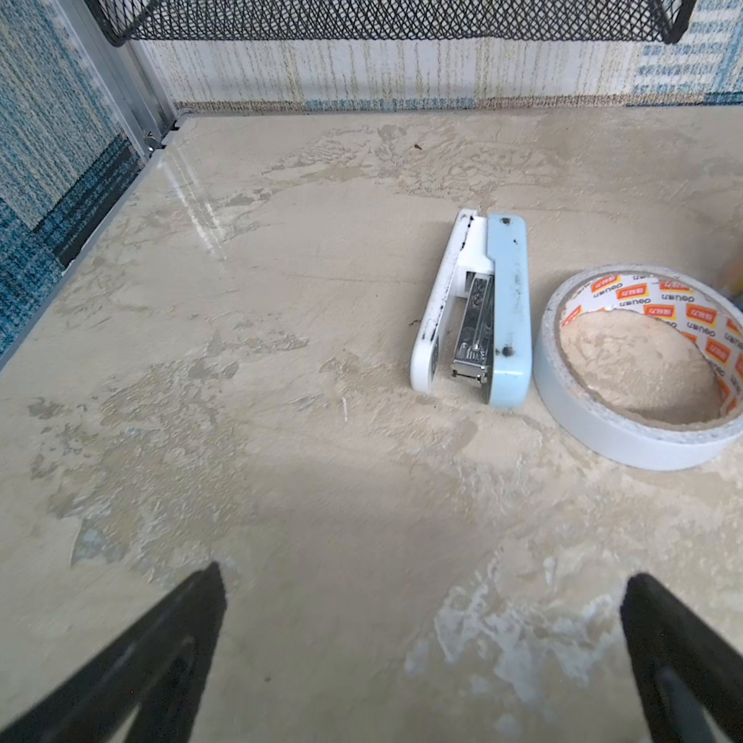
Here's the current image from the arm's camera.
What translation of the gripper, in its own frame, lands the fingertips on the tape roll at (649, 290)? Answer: Right by 0.11 m, up by 0.02 m, forward by 0.14 m
